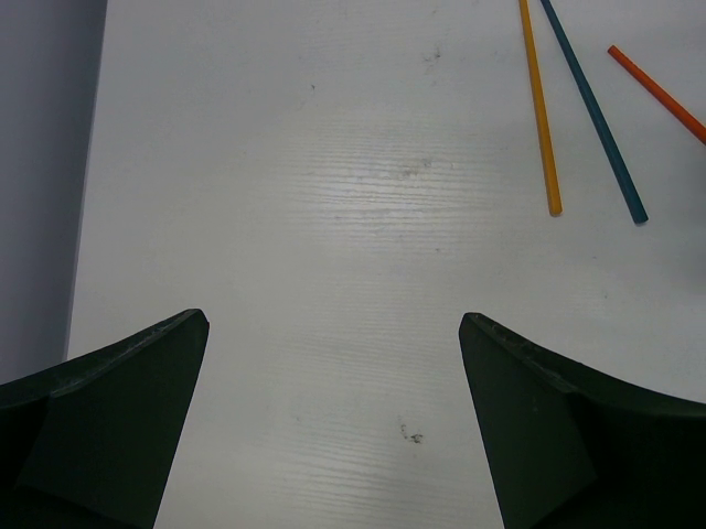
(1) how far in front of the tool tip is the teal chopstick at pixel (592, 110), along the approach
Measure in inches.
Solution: 7.3 inches
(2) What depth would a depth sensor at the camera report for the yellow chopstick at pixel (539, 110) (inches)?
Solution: 11.6 inches
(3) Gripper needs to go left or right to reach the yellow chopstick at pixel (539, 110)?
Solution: Right
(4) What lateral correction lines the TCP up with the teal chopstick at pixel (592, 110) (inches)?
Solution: Right by 6.7 inches
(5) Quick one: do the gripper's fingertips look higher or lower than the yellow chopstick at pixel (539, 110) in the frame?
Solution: Lower
